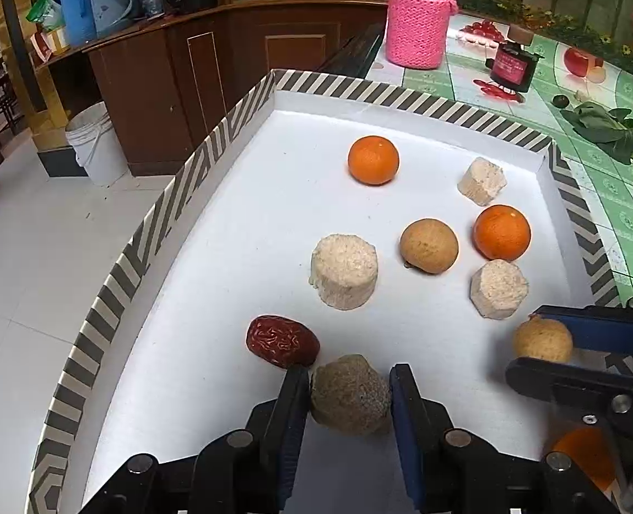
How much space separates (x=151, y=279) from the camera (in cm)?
13.9

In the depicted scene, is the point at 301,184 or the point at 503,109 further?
the point at 503,109

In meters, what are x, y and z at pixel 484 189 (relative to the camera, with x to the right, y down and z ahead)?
(0.101, -0.043, 0.186)

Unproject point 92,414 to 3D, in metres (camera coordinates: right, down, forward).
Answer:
(-0.089, 0.058, 0.100)

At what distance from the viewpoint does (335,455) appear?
4.37 inches

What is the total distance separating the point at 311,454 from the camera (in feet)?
0.365

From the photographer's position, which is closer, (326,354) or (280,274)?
(326,354)

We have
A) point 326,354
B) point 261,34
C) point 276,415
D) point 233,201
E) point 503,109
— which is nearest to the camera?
point 276,415

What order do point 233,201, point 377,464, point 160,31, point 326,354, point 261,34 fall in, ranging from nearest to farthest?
point 377,464 < point 326,354 < point 233,201 < point 160,31 < point 261,34

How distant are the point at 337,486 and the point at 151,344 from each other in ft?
0.317

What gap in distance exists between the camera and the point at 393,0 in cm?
31.4

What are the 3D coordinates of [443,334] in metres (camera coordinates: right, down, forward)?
(0.057, 0.034, 0.142)

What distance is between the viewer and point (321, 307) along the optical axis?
0.491ft

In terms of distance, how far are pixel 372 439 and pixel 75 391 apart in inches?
4.44

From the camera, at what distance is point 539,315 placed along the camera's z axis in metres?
0.114

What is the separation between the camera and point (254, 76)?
4.036 ft

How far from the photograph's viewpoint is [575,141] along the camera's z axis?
0.278 metres

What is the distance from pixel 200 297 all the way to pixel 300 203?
3.00 inches

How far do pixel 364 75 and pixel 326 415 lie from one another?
354 millimetres

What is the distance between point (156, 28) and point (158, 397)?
1.307 m

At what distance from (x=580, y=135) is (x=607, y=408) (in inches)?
14.49

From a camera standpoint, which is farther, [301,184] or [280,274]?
[301,184]

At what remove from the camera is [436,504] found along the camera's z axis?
5.8 centimetres
